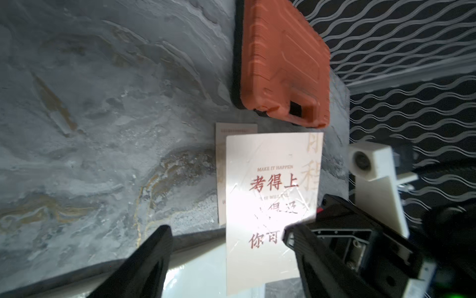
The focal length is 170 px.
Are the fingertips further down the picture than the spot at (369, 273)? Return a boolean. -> false
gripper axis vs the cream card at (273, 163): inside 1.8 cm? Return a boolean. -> false
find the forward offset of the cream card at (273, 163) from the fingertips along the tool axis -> ~6.6 cm
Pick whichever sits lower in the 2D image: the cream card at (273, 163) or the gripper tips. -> the gripper tips
